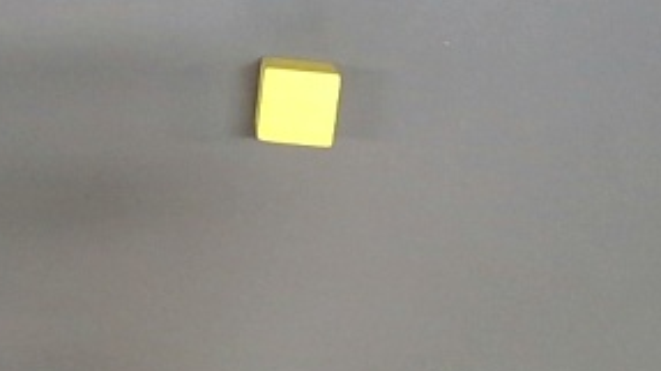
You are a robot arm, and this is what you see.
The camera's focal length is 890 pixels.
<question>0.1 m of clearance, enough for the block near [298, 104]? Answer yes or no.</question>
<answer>Yes</answer>
